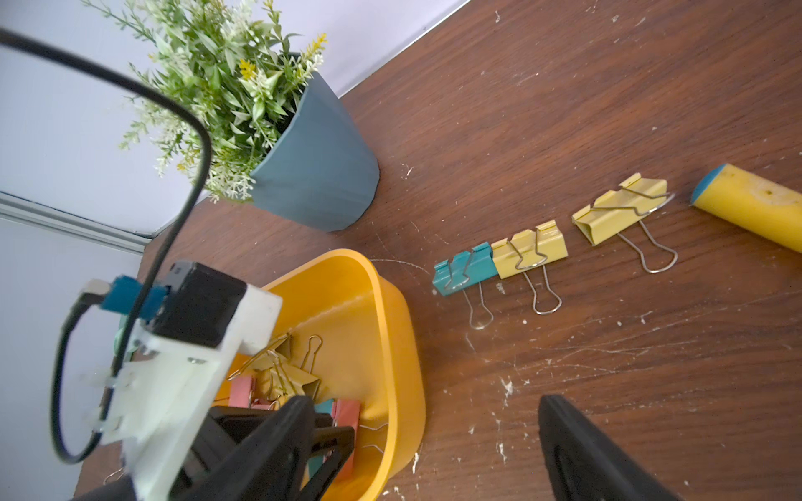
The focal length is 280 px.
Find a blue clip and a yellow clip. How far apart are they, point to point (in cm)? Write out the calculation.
Blue clip: pixel (472, 266), depth ≈ 22.4 cm
Yellow clip: pixel (536, 247), depth ≈ 20.8 cm
Offset across the image ≈ 4.6 cm
Depth offset = 22.4 - 20.8 = 1.6 cm
Total distance = sqrt(offset across the image^2 + depth offset^2) = sqrt(4.6^2 + 1.6^2) = 4.9 cm
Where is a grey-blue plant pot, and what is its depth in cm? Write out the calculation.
Location: (315, 178)
Opposite edges: (291, 219), (352, 121)
Size in pixels = sqrt((352 - 291)^2 + (219 - 121)^2) = 115 px
Real size ≈ 10.8 cm
Distance from the camera = focal length * real size / size in pixels = 280 * 10.8 / 115 = 26.3 cm
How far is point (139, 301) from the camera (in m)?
0.114
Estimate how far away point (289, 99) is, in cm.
22.3
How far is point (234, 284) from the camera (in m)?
0.134
